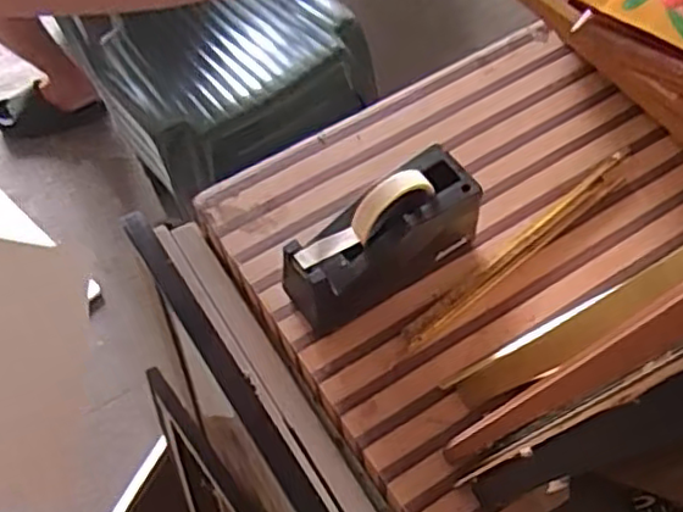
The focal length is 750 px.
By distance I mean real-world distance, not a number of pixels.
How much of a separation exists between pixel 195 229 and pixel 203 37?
53.5 cm

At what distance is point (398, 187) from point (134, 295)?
1.10 m

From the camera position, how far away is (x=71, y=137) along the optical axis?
193.5 cm

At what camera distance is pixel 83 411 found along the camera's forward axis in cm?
156.5

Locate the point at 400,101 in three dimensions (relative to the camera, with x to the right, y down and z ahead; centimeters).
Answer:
(7.3, -17.7, 92.4)

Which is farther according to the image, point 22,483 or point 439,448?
point 22,483

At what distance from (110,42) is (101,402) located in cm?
69.3

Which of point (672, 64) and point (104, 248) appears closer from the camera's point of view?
point (672, 64)

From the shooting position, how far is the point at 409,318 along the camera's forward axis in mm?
766

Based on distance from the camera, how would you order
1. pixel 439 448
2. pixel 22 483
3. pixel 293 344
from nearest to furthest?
pixel 439 448, pixel 293 344, pixel 22 483

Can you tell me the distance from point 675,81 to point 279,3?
0.78 metres

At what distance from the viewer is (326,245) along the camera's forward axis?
2.360ft

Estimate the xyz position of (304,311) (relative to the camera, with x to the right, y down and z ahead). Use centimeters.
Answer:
(-3.7, 5.9, 77.7)

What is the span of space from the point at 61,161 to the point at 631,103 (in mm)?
1444

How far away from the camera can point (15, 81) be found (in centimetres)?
198.1

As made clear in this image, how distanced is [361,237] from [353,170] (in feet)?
0.57

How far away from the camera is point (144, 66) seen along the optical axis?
4.476 feet

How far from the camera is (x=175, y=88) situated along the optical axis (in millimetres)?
1337

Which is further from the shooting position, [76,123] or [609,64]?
[76,123]

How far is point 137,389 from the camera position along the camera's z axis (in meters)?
1.57

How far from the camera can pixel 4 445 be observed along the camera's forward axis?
60.10 inches

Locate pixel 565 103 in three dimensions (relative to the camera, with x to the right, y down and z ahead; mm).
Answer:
(270, -179, 916)

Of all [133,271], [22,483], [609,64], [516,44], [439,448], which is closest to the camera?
[439,448]
